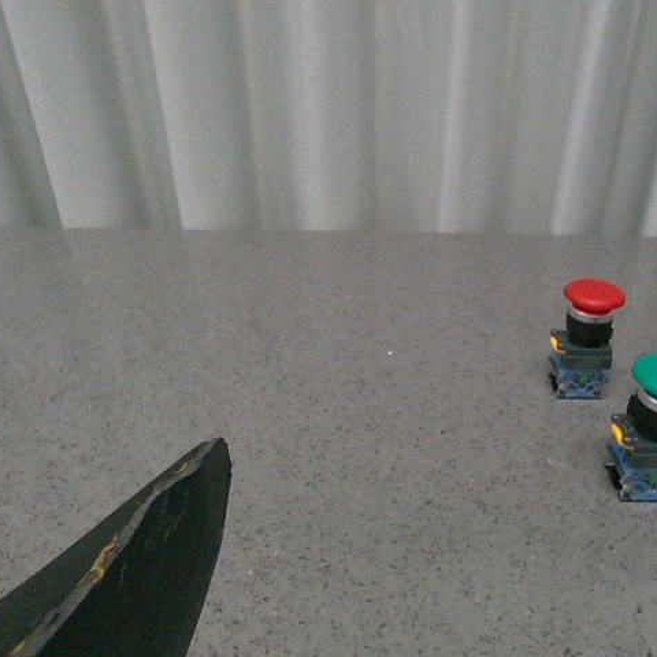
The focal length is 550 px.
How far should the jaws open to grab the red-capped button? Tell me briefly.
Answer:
The span of the red-capped button from edge to edge is 3.6 cm.
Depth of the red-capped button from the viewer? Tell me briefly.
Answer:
The distance between the lens and the red-capped button is 34.2 cm.
